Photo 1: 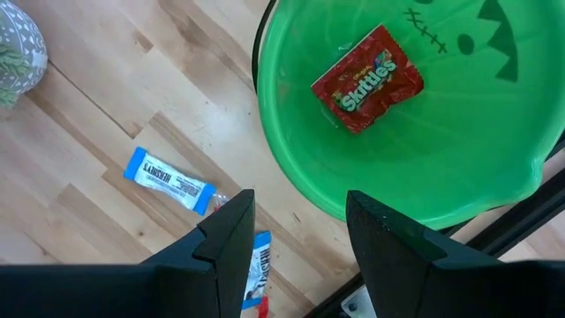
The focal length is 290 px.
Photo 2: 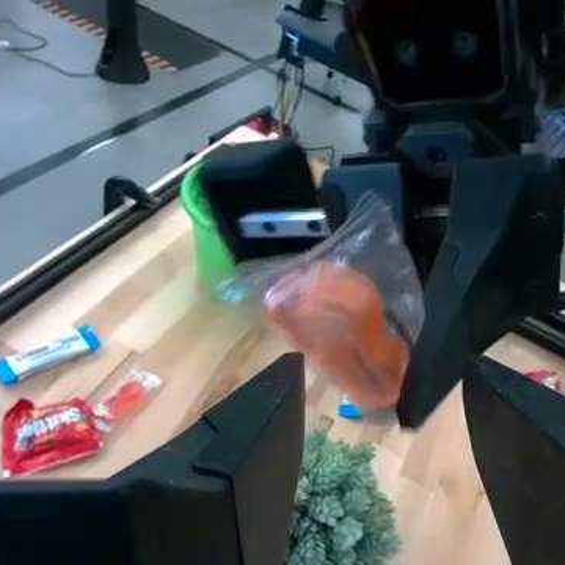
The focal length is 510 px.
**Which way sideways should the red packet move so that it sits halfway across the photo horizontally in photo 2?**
right

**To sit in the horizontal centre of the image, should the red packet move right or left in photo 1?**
left

